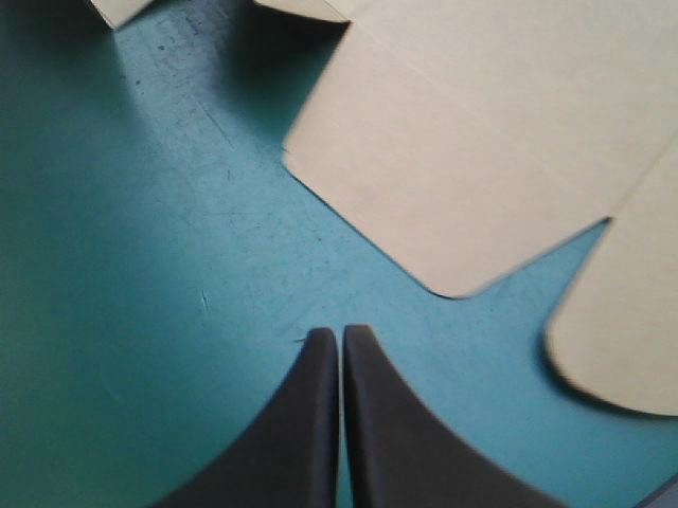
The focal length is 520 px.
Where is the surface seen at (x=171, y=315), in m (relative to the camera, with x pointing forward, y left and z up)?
(0.238, 0.074, -0.040)

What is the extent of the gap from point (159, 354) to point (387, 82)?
18.8 centimetres

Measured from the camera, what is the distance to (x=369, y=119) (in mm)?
289

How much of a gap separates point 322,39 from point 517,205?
14.8 centimetres

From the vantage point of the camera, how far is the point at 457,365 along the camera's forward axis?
0.766 ft

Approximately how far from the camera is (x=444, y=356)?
0.235 metres

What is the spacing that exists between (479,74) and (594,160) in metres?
0.079

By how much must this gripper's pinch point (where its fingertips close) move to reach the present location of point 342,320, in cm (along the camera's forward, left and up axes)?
(12.0, -0.2, -1.1)

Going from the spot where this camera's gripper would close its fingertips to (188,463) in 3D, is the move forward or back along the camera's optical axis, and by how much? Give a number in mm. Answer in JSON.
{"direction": "forward", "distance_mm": 93}

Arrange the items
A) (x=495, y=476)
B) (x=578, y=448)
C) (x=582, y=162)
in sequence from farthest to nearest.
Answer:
(x=582, y=162) → (x=578, y=448) → (x=495, y=476)

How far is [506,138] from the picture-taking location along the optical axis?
0.285 meters

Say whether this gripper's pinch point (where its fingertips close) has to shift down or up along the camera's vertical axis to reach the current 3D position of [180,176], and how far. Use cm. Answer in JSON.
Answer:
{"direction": "up", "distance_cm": 5.8}

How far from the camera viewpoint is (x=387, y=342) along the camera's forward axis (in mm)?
237

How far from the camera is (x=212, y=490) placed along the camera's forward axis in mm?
62

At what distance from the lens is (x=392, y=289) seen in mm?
248

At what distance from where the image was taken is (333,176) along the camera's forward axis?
272 millimetres

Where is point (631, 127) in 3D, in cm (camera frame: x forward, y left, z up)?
(29.0, -16.3, 5.5)

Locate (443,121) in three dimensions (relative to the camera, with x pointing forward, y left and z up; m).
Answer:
(0.289, -0.060, 0.059)

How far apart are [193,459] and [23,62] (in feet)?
0.768

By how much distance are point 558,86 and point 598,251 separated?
0.099 metres

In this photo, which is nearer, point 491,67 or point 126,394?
point 126,394

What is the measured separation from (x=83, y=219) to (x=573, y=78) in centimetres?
27.3

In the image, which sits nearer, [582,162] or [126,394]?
[126,394]

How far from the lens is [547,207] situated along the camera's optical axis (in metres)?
0.269

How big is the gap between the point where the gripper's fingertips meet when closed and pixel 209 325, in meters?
0.131

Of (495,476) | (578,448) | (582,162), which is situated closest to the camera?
(495,476)

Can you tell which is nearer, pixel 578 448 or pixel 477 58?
pixel 578 448
